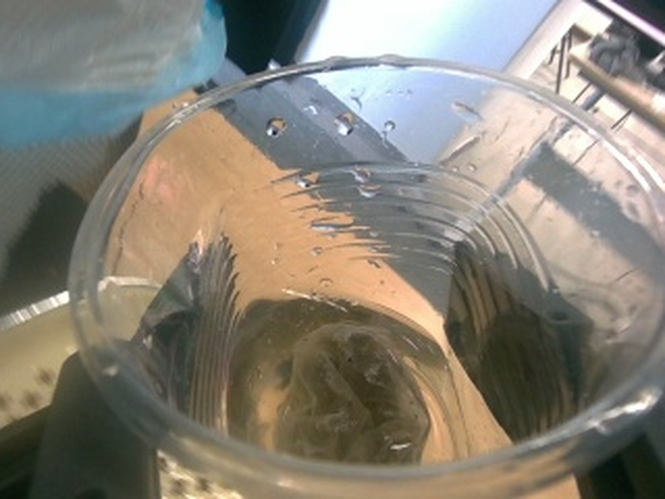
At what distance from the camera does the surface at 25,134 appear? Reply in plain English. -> 12.9 cm.
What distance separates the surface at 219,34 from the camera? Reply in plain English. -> 22.4 cm or so.
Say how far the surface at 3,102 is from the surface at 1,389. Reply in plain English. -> Approximately 12.6 cm.
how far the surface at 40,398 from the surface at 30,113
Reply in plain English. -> Close to 12.8 cm.
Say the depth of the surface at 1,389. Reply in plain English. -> Around 18.2 cm.
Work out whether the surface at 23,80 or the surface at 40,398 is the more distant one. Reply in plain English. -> The surface at 40,398 is further.
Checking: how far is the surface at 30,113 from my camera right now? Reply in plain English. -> The surface at 30,113 sits about 12.9 cm away.
